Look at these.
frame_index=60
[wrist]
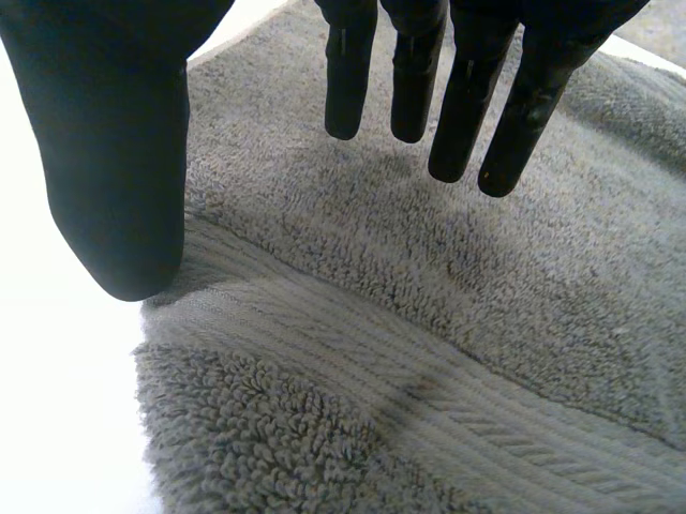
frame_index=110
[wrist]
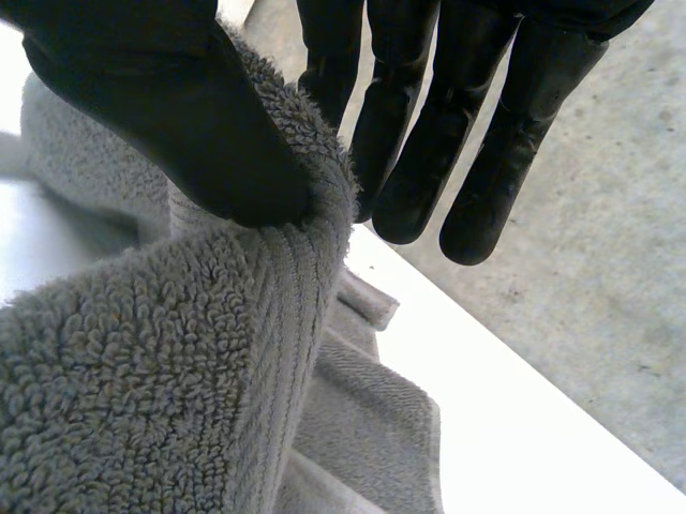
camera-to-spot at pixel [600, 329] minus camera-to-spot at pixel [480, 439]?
The depth gap between the spot at pixel [480, 439] and the farther spot at pixel [600, 329] is 0.141 meters.
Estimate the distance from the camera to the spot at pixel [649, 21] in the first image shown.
From where the picture was taken, the spot at pixel [649, 21] in the first image shown is about 0.637 meters away.
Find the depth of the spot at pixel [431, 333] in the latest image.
The camera is separated from the spot at pixel [431, 333] in the latest image by 0.618 meters.
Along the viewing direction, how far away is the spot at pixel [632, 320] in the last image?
The spot at pixel [632, 320] in the last image lies at roughly 0.616 meters from the camera.
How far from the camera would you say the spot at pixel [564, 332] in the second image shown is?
Seen from the camera, the spot at pixel [564, 332] in the second image shown lies at a depth of 0.660 meters.
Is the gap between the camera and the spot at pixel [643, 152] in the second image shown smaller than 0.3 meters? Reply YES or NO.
NO
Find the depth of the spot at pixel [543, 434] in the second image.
The camera depth at the spot at pixel [543, 434] in the second image is 0.557 meters.
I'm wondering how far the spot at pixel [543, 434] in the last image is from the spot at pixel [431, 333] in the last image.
Between the spot at pixel [431, 333] in the last image and the spot at pixel [543, 434] in the last image, the distance is 0.195 meters.
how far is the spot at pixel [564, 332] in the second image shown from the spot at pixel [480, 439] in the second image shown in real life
The spot at pixel [480, 439] in the second image shown and the spot at pixel [564, 332] in the second image shown sit about 0.267 meters from each other.
